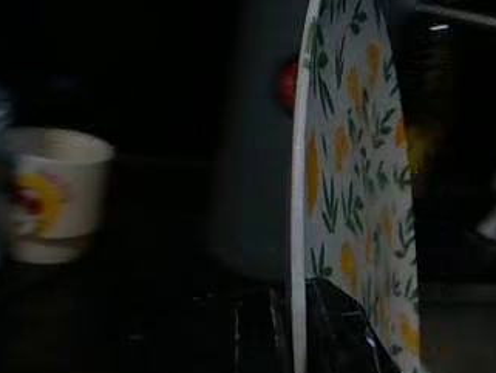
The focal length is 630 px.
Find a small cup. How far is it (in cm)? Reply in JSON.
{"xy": [50, 194], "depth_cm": 42.5}
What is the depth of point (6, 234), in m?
0.439
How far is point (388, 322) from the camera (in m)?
0.220
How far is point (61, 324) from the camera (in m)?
0.386
